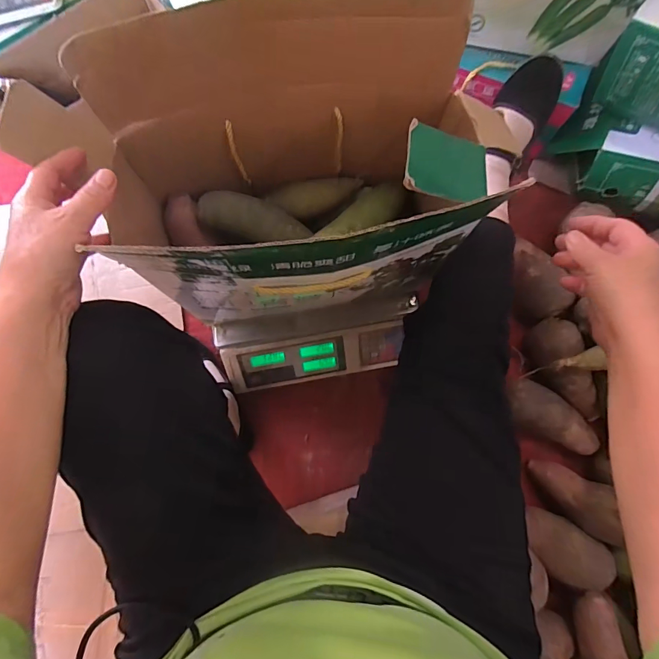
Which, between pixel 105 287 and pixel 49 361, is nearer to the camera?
pixel 49 361

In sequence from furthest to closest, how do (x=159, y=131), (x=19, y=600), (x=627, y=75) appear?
1. (x=627, y=75)
2. (x=159, y=131)
3. (x=19, y=600)

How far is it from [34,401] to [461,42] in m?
0.441

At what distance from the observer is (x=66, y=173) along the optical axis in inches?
13.16

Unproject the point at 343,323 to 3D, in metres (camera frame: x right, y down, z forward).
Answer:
(0.021, -0.010, 0.656)

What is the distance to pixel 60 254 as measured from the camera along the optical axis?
11.15 inches

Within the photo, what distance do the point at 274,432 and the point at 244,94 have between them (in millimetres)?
537

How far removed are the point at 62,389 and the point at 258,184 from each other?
1.199 ft

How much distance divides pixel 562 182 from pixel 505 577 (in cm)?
69.8

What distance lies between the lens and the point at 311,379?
2.351ft

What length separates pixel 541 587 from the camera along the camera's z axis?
592mm

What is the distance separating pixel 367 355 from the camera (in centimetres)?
70.1

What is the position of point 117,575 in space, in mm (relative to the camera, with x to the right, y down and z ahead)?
(-186, 215, 343)

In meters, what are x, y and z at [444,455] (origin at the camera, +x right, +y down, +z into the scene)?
(0.118, 0.131, 0.419)

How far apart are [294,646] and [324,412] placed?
0.491 m

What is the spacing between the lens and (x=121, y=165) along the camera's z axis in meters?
0.410

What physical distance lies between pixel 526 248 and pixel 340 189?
1.172 feet

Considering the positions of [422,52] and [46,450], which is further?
[422,52]

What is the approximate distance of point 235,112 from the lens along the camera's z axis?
0.445m

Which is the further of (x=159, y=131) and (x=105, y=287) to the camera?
(x=105, y=287)

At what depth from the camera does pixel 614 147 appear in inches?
25.56

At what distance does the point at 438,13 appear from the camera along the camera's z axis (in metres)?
0.339

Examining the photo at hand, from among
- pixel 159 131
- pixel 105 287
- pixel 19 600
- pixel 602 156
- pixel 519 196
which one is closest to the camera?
pixel 19 600
